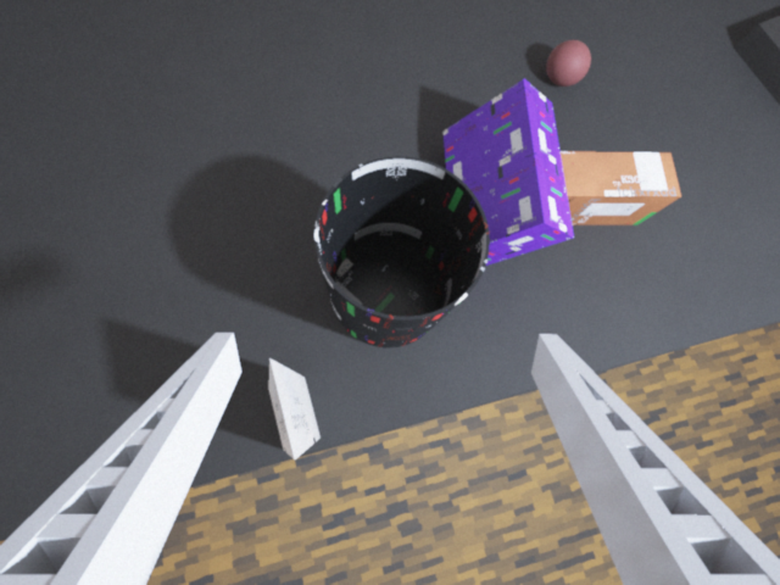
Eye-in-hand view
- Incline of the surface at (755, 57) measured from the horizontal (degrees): 90
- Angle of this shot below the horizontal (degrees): 74
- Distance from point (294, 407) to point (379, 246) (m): 0.172
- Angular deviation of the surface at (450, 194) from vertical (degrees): 0
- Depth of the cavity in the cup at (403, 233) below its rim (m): 0.122
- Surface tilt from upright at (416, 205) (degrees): 1
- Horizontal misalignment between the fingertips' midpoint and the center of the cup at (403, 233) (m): 0.082
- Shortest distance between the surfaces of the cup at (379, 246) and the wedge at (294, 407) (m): 0.048
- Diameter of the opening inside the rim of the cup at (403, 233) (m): 0.095
